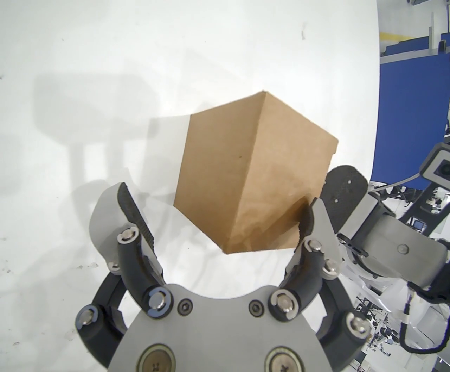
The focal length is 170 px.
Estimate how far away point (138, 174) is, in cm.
12.6
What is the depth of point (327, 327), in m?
0.06
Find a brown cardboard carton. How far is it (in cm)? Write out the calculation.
Pixel: (255, 163)
Edge pixels: (221, 248), (276, 98)
Span in pixels = sqrt((276 - 221)**2 + (248 - 98)**2) = 160 px
Real span ~ 8.3 cm
Distance from the camera = focal length * real span / span in pixels = 170 * 8.3 / 160 = 8.8 cm
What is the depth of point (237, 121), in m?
0.09
